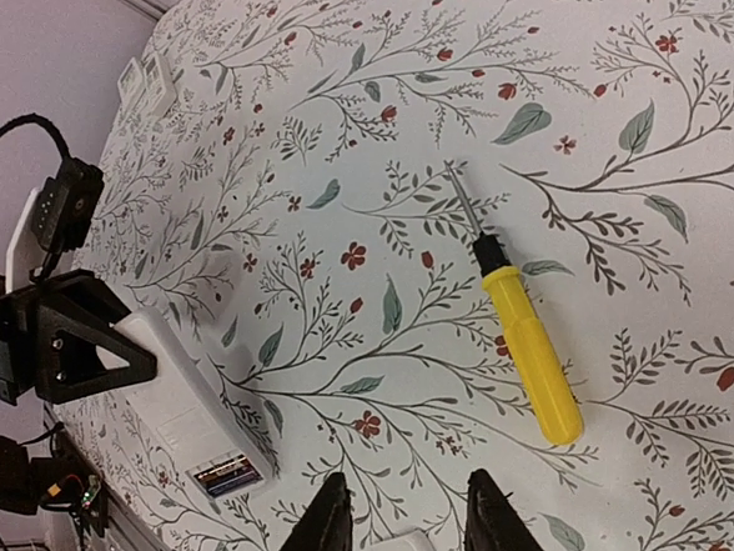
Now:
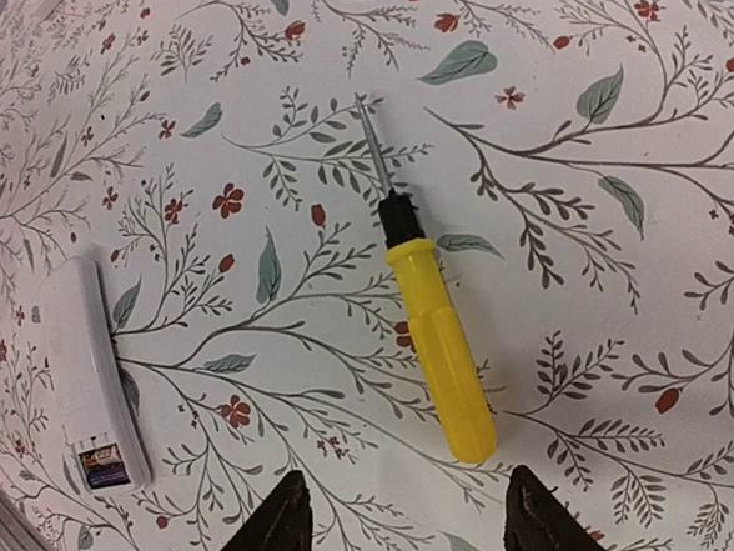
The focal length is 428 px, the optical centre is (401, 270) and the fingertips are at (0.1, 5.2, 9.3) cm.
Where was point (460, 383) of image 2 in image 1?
[548, 380]
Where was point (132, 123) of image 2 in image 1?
[263, 200]
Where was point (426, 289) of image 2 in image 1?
[514, 305]
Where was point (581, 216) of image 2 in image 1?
[633, 232]
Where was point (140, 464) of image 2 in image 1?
[281, 477]
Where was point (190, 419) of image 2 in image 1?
[328, 435]
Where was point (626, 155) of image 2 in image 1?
[664, 175]
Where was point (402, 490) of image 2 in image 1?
[507, 478]
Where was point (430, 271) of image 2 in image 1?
[516, 291]
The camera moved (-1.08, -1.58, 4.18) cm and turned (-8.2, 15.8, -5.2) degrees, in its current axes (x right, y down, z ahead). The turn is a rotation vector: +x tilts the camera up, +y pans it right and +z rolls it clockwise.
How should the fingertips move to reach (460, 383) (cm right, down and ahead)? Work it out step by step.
Match in image 1: (548, 380)
Lens distortion: small
Without the rotation = (548, 380) rotated by (8.2, -15.8, 5.2) degrees = (416, 319)
Shift in y = 319 - 383 = -64 px
Pixels from centre = 319 - 270 = 49 px
Depth = (focal length * move down - pixels from centre * move ahead) / shift = (428 * (-1.58) - 49 * 4.18) / (-64) = (-676.24 - 204.82) / (-64) = -881.06 / (-64) = 13.8 cm
Right of the camera: about 2.0 cm
Down from the camera: about 3.8 cm
Offset = (right, down, depth) - fingertips = (2.0, 3.8, 13.8) - (0.1, 5.2, 9.3) = (1.9, -1.4, 4.5) cm
Would the fingertips close on that exact spot? no
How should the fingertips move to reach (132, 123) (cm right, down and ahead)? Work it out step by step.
Match in image 1: (263, 200)
Lens distortion: too large to triangulate
Depth: about 21.0 cm
Right of the camera: about -16.1 cm
Down from the camera: about -8.8 cm
Offset = (right, down, depth) - fingertips = (-16.1, -8.8, 21.0) - (0.1, 5.2, 9.3) = (-16.2, -14.0, 11.7) cm
Would the fingertips close on that exact spot? no
